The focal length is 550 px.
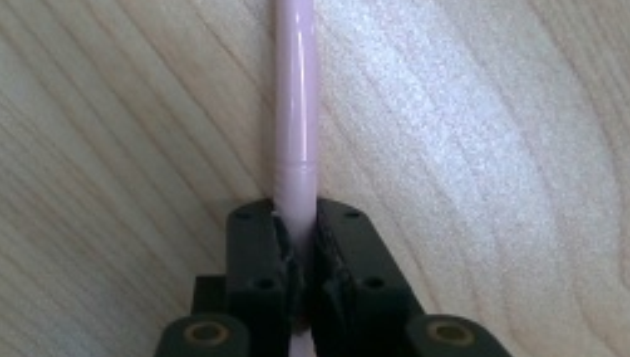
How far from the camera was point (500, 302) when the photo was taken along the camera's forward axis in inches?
4.70

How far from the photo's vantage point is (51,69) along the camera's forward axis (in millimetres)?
97

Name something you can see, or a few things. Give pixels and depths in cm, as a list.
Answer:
- pink handle (292, 64): 10.2 cm

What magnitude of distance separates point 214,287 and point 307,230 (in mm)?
18

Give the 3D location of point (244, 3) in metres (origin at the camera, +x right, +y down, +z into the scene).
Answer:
(-0.013, -0.032, 0.100)

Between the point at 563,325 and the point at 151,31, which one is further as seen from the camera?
the point at 563,325

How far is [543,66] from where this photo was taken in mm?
111

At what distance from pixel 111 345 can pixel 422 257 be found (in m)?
0.07

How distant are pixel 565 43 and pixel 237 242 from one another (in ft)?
0.24

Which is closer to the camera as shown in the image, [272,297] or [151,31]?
[272,297]

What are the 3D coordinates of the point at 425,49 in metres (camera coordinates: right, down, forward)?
(0.020, -0.024, 0.107)

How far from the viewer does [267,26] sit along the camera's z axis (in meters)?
0.10

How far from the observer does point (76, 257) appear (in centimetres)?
10.4

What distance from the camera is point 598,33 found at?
11.1 cm

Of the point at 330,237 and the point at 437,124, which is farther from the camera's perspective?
the point at 437,124

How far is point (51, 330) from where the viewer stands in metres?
0.11

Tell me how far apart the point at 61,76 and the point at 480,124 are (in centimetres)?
8.0

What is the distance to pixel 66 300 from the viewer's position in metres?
0.10
